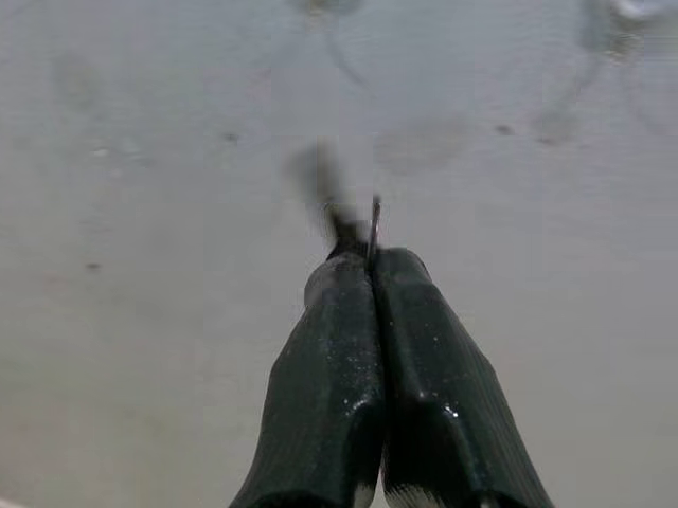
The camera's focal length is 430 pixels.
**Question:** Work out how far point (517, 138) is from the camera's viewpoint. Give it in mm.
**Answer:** Maybe 351 mm.

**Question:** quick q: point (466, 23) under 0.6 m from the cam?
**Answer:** Yes.

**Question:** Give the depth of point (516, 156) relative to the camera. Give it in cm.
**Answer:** About 35.6 cm.

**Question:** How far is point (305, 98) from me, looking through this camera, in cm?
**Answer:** Roughly 38.5 cm.

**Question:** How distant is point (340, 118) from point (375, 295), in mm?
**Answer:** approx 328 mm

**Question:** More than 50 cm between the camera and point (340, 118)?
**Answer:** No.

